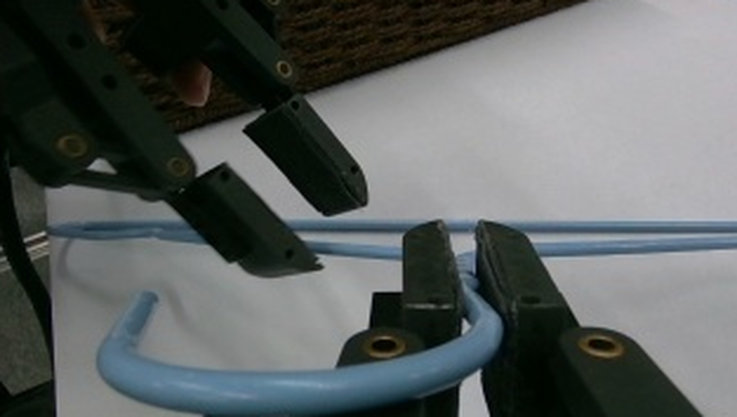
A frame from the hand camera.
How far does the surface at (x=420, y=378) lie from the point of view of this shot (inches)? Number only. 2.4
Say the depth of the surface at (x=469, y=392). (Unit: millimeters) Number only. 174
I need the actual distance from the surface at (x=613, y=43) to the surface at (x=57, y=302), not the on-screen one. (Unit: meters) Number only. 0.359
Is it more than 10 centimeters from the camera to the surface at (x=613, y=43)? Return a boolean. true
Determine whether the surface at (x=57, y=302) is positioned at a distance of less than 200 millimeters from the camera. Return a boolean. false
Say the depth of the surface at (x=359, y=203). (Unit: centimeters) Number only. 17.4
